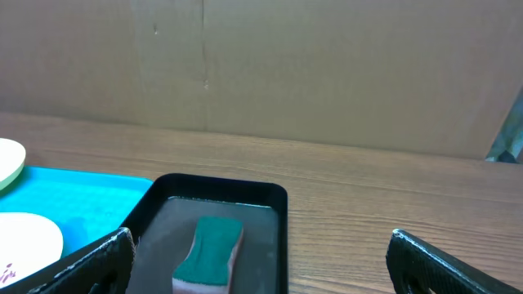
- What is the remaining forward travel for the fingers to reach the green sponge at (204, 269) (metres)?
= 0.112
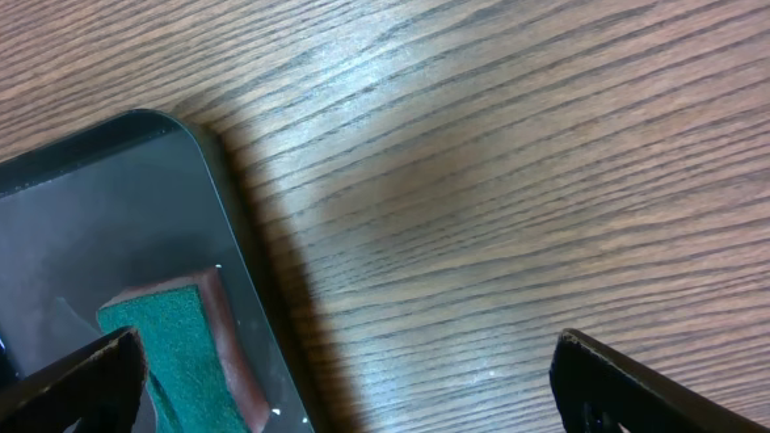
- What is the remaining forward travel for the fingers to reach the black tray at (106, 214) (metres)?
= 0.127
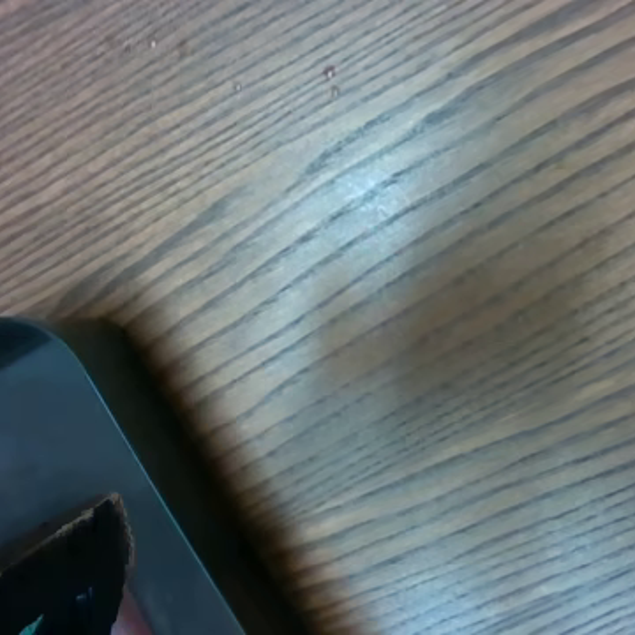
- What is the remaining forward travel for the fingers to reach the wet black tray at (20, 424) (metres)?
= 0.107
